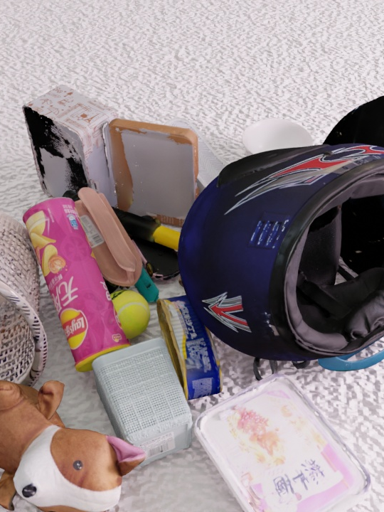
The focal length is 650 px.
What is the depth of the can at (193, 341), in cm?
82.4
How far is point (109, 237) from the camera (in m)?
0.838
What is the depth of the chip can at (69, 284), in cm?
81.1
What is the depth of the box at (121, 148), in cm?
98.2
